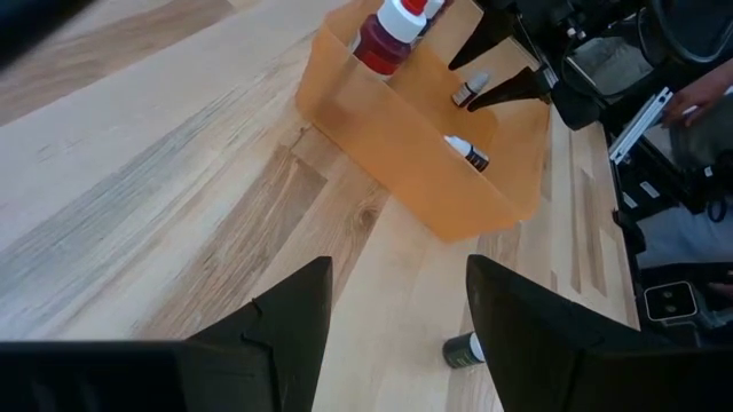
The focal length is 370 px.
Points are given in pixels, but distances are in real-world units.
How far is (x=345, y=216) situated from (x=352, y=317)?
0.218 ft

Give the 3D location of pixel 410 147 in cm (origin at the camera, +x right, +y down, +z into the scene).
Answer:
(2.7, -4.1, 24.2)

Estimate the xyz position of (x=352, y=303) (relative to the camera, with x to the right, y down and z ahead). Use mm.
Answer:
(-10, 55, 217)

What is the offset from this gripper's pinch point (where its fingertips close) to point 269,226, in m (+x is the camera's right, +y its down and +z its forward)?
(-0.067, -0.010, 0.102)

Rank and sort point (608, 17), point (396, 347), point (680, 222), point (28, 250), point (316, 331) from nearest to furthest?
point (316, 331), point (28, 250), point (396, 347), point (608, 17), point (680, 222)

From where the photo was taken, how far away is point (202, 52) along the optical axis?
0.803ft

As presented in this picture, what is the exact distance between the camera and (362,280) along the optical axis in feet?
0.752

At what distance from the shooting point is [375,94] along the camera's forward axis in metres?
0.228

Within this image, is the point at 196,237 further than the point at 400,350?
No

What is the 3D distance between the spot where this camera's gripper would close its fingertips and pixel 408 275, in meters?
0.145

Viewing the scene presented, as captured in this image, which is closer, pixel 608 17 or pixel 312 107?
pixel 312 107

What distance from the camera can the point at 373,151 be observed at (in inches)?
10.24

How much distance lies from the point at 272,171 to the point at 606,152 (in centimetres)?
62.5

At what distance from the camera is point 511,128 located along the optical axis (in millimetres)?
421

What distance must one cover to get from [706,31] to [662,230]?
72.2 centimetres

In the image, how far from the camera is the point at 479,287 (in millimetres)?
94

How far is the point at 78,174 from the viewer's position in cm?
16.9

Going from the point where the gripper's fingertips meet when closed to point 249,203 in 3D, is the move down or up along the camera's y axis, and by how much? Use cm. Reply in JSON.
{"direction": "up", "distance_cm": 2.3}

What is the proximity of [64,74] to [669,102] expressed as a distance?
828mm

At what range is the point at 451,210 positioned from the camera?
0.260m

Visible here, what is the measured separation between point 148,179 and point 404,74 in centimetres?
27.2

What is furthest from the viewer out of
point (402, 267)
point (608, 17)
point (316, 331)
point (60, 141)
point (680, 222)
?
point (680, 222)

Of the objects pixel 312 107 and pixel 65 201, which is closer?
pixel 65 201

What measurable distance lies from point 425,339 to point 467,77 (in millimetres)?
328

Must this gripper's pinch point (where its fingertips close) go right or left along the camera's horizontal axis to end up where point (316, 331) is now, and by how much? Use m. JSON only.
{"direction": "left", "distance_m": 0.022}

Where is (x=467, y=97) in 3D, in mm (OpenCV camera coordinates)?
(107, -121, 401)

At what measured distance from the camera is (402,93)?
1.179 feet
